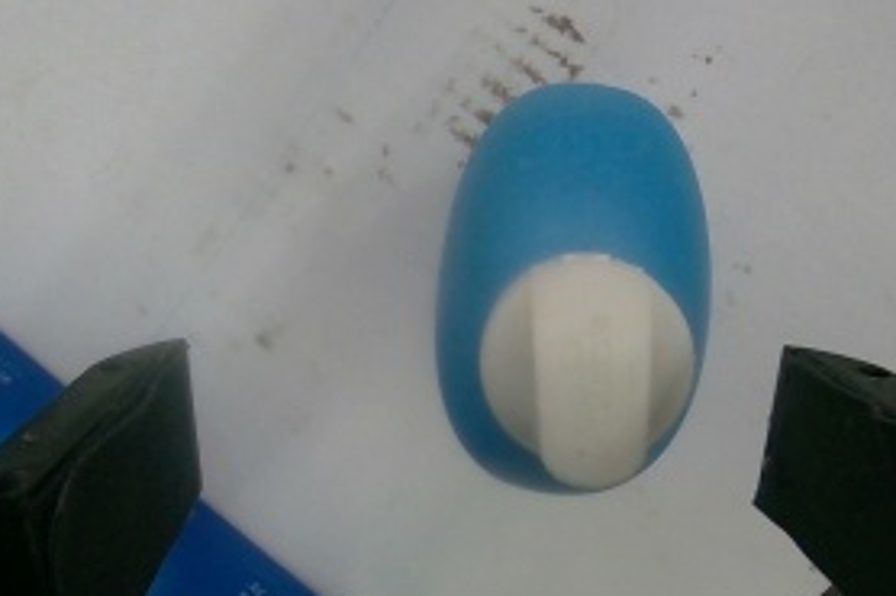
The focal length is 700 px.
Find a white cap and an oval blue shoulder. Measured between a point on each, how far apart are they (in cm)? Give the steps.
White cap: at (591, 365), depth ≈ 10.1 cm
Oval blue shoulder: at (578, 182), depth ≈ 12.4 cm
Gap across the image ≈ 3.2 cm
Depth gap = 12.4 − 10.1 = 2.3 cm
Straight-line distance = √(gap across the image² + depth gap²) = √(3.2² + 2.3²) = 3.9 cm
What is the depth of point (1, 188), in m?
0.32
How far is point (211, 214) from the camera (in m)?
0.31
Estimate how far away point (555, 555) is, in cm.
31.2
